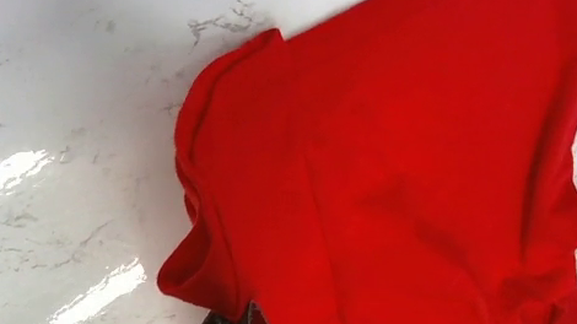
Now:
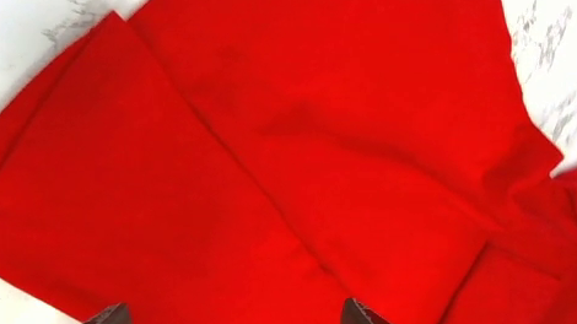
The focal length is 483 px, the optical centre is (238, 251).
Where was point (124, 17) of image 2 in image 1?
[284, 37]
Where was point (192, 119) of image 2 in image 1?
[298, 167]
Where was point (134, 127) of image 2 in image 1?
[240, 159]
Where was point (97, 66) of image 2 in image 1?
[234, 84]
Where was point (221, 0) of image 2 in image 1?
[380, 50]
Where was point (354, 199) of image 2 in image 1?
[398, 277]
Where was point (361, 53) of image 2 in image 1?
[470, 142]
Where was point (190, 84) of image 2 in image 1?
[313, 128]
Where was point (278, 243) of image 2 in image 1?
[316, 305]
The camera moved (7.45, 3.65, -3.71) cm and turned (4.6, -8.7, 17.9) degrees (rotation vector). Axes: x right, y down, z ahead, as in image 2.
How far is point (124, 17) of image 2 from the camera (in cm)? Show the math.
In image 1: (284, 37)
Lens distortion: small
Without the rotation = (284, 37) rotated by (-4.6, 8.7, -17.9) degrees = (294, 64)
Shift in x = 294 - 124 = 170 px
Pixels from centre = 294 - 238 = 56 px
Depth = (focal length * move right - pixels from centre * move ahead) / shift = (483 * 7.45 - 56 * (-3.71)) / 170 = (3598.35 - (-207.76)) / 170 = 3806.11 / 170 = 22.4 cm
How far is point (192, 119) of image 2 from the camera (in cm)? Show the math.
In image 1: (298, 167)
Lens distortion: small
Without the rotation = (298, 167) rotated by (-4.6, 8.7, -17.9) degrees = (349, 178)
Shift in x = 349 - 192 = 157 px
Pixels from centre = 349 - 238 = 111 px
Depth = (focal length * move right - pixels from centre * move ahead) / shift = (483 * 7.45 - 111 * (-3.71)) / 157 = (3598.35 - (-411.81)) / 157 = 4010.16 / 157 = 25.5 cm
